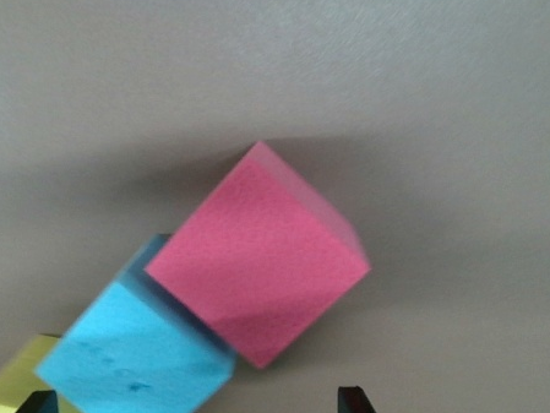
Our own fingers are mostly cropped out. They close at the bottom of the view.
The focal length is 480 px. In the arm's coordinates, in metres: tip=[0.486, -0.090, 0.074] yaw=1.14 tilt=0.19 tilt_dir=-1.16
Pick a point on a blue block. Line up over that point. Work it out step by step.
Blue block: at (139, 363)
Where the gripper would land: (209, 360)
Error right in the image ≈ -0.028 m
Error up in the image ≈ -0.003 m
Image right, in the arm's axes = (cos(yaw), sin(yaw)) = (cos(1.14), sin(1.14)) = (0.418, 0.909)
Image up, in the arm's axes = (-sin(yaw), cos(yaw)) = (-0.909, 0.418)
Move = error right × image right + error up × image up = -0.028 × (0.418, 0.909) + (-0.003) × (-0.909, 0.418) = (-0.009, -0.027) m
New position = tip + move = (0.486, -0.090) + (-0.009, -0.027) = (0.477, -0.117) m
Distance to move = √((-0.009)² + (-0.027)²) = 0.028 m
Already lined up (within 0.02 m)? 0.028 ≥ 0.02, so no
